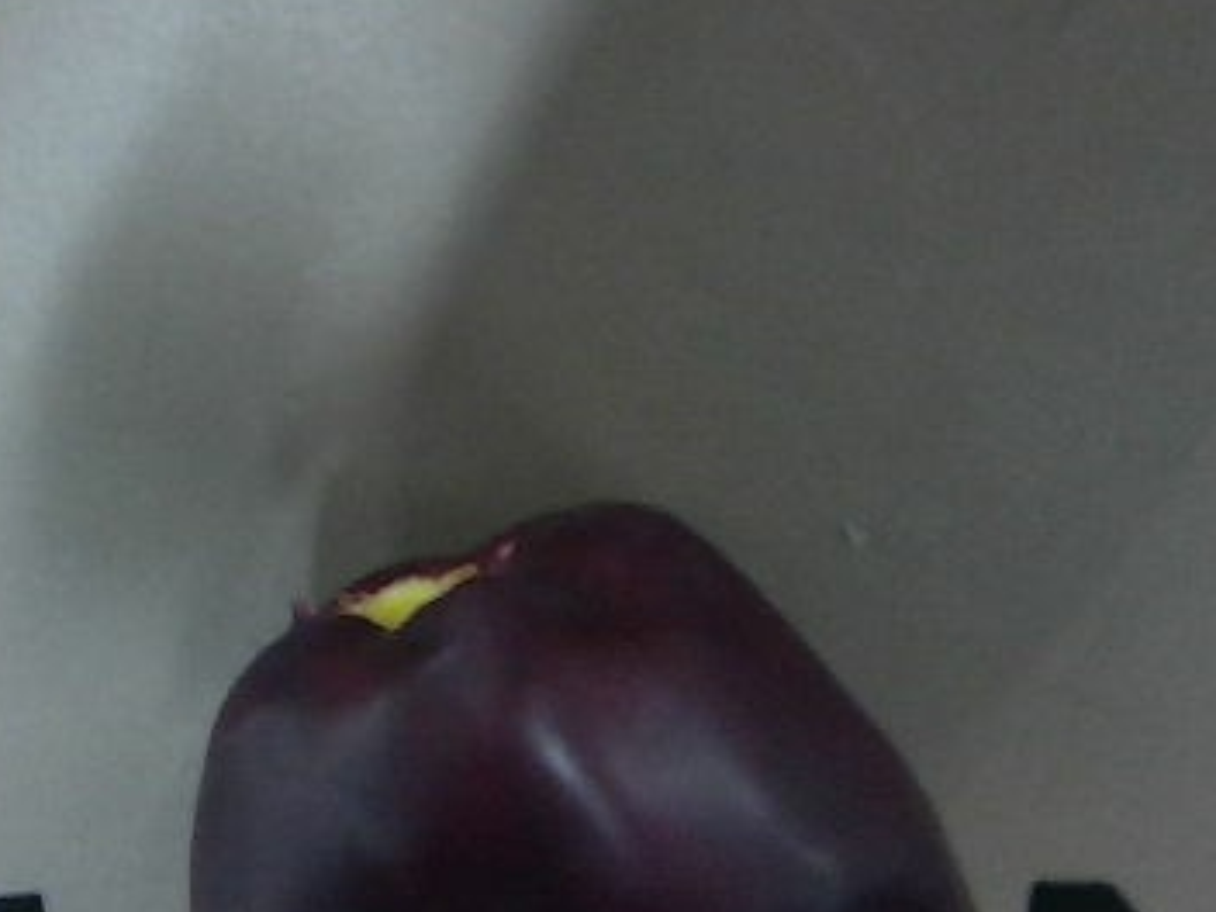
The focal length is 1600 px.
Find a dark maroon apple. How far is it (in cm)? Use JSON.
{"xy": [575, 886], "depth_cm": 15.5}
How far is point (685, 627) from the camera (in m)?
0.165
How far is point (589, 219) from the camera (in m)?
0.176
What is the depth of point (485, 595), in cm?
16.4
